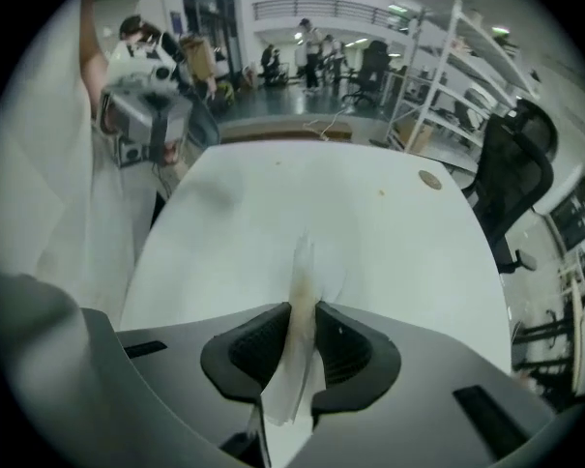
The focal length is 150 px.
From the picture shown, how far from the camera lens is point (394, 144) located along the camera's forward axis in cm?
159.9

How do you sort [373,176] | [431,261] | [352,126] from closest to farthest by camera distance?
[431,261] < [373,176] < [352,126]

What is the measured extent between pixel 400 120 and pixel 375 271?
7.923 ft

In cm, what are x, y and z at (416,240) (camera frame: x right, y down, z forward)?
(16.4, 0.9, 15.8)

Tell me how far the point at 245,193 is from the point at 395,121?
2.50m

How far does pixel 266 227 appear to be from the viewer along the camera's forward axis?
0.617 ft

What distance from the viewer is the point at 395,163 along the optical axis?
0.786 ft

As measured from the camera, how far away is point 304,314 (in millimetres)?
104

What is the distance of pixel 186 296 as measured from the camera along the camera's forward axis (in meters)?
0.15

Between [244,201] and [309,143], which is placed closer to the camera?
[244,201]

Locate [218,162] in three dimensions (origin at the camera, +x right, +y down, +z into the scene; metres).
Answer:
(-0.162, -0.152, 0.282)

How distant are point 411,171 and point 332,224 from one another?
22.2cm

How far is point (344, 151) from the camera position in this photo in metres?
0.27

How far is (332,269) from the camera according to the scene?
15.4 cm

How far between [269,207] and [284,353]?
0.17m

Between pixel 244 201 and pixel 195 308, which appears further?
pixel 244 201

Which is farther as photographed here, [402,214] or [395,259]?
[402,214]

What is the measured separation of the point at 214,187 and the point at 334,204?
0.681 feet

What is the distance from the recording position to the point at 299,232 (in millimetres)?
180

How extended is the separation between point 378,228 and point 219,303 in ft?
0.69

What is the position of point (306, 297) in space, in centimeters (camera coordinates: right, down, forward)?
(1.0, 5.0, 11.1)

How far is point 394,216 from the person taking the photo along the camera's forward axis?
18.0cm

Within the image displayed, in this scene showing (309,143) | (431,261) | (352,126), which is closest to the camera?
(431,261)
